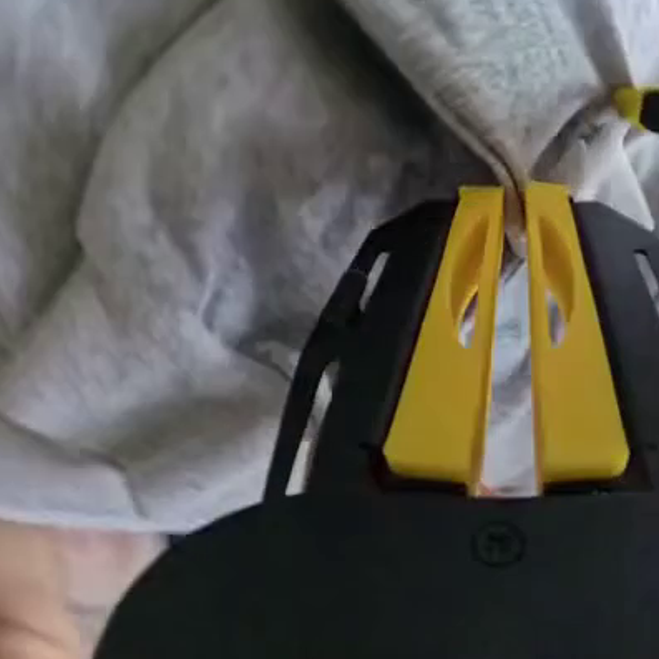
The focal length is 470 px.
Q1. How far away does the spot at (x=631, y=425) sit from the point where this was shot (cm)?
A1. I'd estimate 6.2 cm.

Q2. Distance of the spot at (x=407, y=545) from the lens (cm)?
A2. Looks like 5.7 cm.

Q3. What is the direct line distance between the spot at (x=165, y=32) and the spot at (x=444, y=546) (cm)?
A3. Roughly 16.0 cm in a straight line.

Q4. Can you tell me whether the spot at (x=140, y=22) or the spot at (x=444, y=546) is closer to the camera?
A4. The nearer one is the spot at (x=444, y=546).

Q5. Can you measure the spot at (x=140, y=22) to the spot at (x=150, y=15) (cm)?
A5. My estimate is 0.4 cm.

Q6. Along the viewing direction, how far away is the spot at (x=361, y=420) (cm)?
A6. It's about 7.7 cm away.

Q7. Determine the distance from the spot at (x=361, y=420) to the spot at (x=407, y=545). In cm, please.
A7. They're about 2.4 cm apart.

